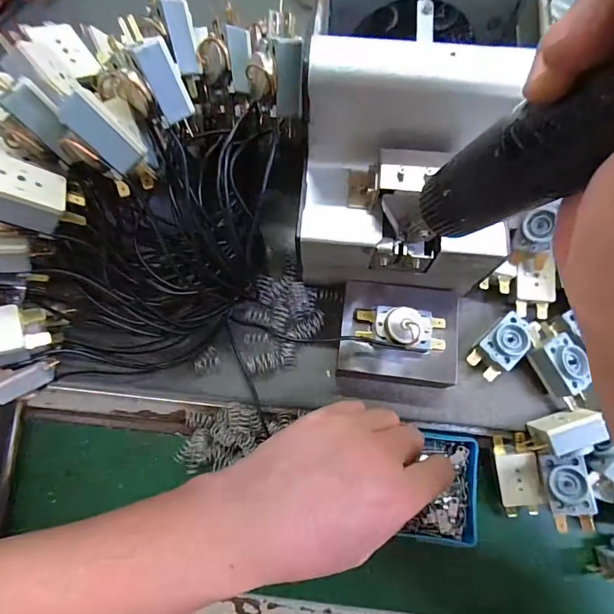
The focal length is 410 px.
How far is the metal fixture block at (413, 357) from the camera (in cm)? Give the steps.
Edges: (340, 334), (458, 334)
True size ≈ 8.5 cm
Size in pixels = 458 - 340 = 118 px
Distance from the camera = focal length × true size / size in pixels = 410 × 8.5 / 118 = 29.5 cm
